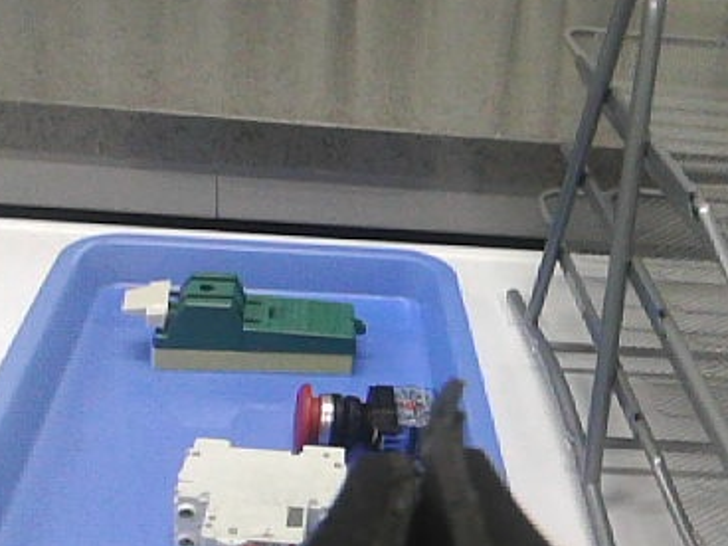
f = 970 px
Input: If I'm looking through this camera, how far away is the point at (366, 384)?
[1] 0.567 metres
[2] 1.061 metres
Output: [1]
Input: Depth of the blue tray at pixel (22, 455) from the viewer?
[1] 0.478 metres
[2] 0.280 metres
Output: [1]
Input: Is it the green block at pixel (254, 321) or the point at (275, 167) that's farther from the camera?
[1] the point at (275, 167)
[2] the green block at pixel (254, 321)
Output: [1]
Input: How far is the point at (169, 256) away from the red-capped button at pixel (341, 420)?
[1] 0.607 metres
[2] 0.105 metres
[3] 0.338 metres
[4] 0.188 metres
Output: [4]
